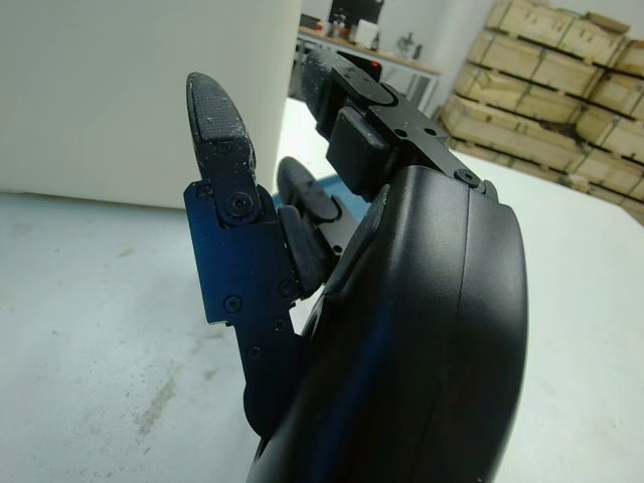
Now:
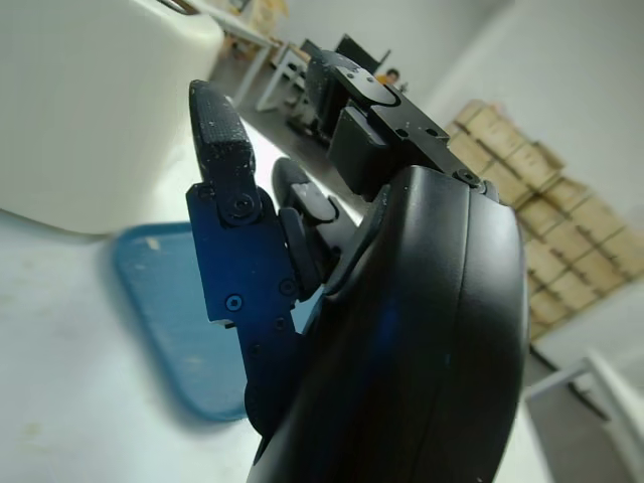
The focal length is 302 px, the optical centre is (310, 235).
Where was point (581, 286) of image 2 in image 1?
out of view
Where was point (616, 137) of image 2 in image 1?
out of view
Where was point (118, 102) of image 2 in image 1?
[252, 67]
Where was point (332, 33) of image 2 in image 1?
out of view
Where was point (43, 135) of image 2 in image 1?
hidden
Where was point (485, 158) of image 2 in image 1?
[534, 53]
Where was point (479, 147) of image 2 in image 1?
[522, 44]
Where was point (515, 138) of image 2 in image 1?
[561, 19]
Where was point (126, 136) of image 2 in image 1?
[262, 101]
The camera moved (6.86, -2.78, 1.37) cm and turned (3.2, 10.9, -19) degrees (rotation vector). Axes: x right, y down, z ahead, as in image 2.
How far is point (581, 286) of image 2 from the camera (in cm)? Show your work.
Match in image 1: out of view, so can't triangulate
Estimated depth ≈ 291.9 cm
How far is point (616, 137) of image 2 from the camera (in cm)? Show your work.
Match in image 1: out of view, so can't triangulate
Estimated depth ≈ 279.6 cm
